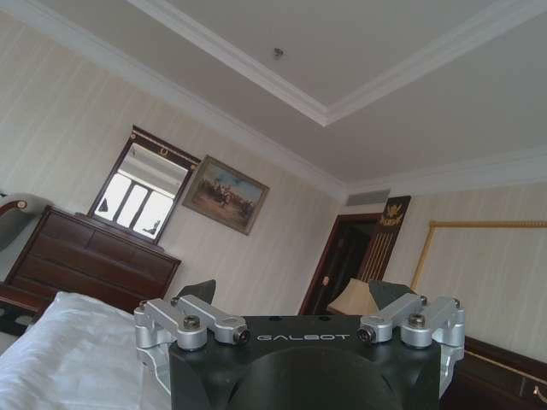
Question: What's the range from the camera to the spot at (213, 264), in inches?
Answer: 142.5in

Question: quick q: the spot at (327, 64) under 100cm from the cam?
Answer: no

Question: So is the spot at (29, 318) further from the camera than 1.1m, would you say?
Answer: yes

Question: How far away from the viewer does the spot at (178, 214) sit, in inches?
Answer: 137.9in

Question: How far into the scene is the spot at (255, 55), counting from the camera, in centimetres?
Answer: 268.5cm

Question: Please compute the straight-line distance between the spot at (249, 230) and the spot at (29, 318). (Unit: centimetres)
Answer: 208.6cm

